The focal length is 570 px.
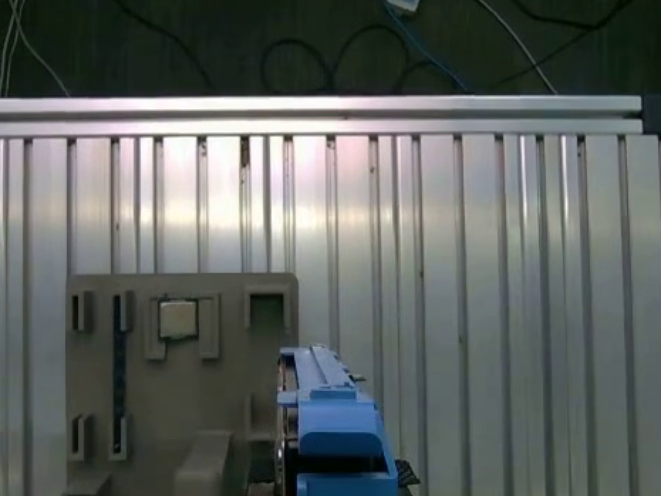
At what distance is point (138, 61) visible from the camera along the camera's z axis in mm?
1354

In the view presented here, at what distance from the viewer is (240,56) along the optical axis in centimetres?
137.9

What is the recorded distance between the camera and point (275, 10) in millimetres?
1394

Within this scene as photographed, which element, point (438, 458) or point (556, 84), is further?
point (556, 84)

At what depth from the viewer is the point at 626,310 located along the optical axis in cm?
55.1

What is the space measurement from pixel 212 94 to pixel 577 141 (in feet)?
3.28

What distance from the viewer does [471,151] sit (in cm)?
54.6

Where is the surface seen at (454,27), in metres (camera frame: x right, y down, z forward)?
(0.306, -0.549, 1.445)

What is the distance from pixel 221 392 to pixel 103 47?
114.8cm

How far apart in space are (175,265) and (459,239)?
0.872 ft

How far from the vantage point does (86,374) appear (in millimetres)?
484

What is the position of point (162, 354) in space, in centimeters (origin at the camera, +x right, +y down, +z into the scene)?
(-14.8, 9.4, 48.7)

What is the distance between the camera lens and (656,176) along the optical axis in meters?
0.56

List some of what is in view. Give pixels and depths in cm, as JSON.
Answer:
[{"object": "disk", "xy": [336, 476], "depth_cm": 11.7}, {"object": "table", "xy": [520, 348], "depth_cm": 53.7}, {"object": "small chip", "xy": [176, 320], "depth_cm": 48.9}, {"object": "grey tray", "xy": [181, 405], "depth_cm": 49.2}]

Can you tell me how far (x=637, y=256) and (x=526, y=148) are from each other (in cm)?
14.8

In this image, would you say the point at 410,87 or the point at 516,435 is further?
the point at 410,87

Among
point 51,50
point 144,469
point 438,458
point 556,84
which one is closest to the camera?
point 144,469

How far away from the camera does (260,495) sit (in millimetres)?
126
